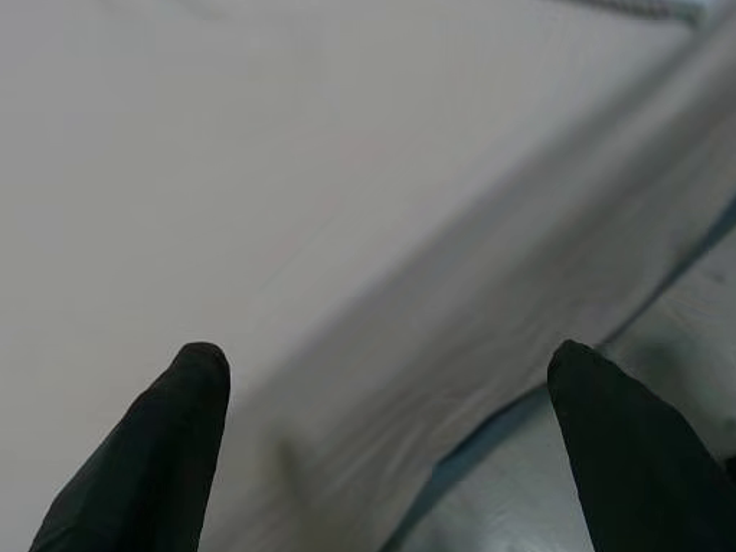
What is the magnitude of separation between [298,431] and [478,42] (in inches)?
6.66

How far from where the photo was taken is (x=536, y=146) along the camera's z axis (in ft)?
0.713

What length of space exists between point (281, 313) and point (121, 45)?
0.183 meters

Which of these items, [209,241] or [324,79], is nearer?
[209,241]

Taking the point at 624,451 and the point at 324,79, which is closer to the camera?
the point at 624,451

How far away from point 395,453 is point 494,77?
0.545 ft

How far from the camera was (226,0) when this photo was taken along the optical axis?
28.9cm

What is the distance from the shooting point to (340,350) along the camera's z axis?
0.657 ft

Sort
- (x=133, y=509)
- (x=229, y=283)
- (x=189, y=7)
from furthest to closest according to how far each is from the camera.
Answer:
(x=189, y=7)
(x=229, y=283)
(x=133, y=509)

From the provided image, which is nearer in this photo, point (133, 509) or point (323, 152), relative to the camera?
point (133, 509)

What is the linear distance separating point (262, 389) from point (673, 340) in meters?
0.558

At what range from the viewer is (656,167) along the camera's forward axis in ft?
0.772

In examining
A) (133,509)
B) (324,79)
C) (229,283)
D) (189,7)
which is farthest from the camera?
(189,7)

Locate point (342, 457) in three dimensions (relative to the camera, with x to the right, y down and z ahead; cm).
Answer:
(-1.0, 7.1, 22.8)

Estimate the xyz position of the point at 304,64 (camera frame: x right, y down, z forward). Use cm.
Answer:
(-2.8, -9.4, 25.5)

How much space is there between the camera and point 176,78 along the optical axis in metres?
0.266

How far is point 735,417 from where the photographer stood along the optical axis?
22.61 inches

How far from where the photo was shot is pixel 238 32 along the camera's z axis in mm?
275

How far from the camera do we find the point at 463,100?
0.229 metres

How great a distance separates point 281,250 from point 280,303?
22 millimetres

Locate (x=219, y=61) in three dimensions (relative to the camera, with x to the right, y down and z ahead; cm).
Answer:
(-6.9, -10.0, 26.7)

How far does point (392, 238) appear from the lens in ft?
0.684

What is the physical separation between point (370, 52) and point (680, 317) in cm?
52.5
